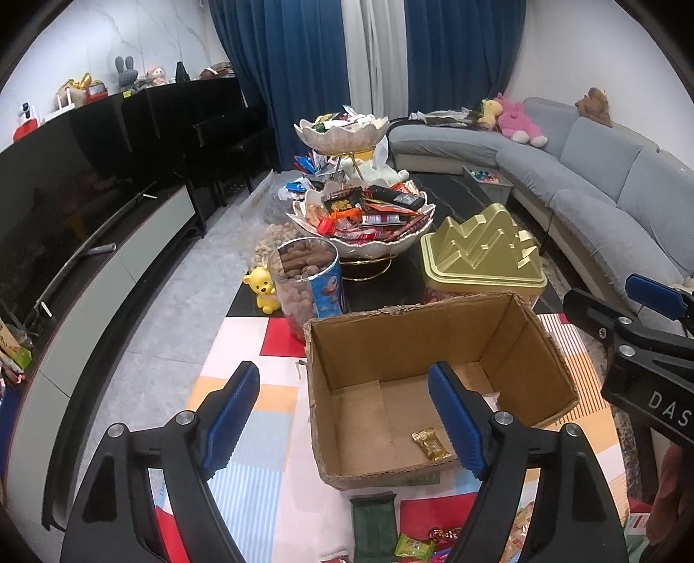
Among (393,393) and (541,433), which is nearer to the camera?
(541,433)

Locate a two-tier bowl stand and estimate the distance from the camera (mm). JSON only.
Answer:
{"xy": [360, 251], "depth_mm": 428}

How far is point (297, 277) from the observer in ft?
1.294

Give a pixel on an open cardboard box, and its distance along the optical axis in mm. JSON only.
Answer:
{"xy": [391, 338], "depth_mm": 276}

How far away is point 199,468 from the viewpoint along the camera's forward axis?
55 mm

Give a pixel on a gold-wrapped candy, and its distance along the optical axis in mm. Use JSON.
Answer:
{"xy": [430, 443], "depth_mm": 274}

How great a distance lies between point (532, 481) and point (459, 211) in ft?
2.268

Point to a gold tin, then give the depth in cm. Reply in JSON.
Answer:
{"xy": [482, 256], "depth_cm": 33.5}

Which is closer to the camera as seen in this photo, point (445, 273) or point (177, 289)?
point (445, 273)

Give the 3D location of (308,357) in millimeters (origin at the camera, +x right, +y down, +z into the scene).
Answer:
(-30, 54, 221)

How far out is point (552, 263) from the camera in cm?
108.9

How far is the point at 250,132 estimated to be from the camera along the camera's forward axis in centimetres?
183.9

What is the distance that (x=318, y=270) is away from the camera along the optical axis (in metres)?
0.389

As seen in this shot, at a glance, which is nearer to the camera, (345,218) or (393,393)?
(393,393)

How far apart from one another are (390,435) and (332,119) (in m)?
0.557

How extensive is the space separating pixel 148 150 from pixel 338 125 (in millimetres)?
1563

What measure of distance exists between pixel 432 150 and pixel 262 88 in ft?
5.499

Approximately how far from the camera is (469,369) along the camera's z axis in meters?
0.341

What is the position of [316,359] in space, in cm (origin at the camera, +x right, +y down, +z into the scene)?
(-2.7, 6.4, 25.7)

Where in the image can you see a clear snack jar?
[308,282]

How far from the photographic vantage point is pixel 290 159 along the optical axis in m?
2.318

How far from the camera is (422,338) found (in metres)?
0.285
